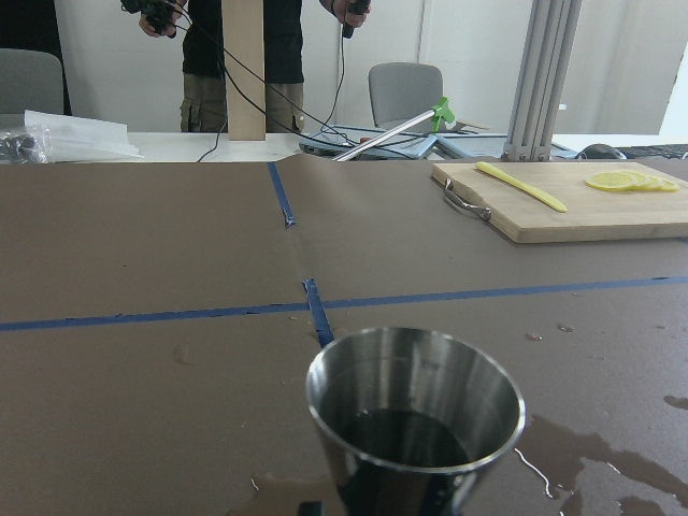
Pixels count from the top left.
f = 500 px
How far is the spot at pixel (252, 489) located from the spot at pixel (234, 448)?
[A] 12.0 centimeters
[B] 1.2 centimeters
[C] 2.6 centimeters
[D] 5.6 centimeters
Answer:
[C] 2.6 centimeters
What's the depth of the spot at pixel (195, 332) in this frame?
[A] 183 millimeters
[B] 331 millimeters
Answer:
[B] 331 millimeters
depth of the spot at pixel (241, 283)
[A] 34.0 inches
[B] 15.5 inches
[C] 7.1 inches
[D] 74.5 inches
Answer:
[B] 15.5 inches
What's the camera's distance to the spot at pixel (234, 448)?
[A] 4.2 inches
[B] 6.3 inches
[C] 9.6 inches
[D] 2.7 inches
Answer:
[C] 9.6 inches
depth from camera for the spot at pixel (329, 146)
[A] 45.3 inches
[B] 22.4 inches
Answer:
[A] 45.3 inches
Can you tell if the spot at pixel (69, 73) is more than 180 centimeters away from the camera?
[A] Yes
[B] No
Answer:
[A] Yes
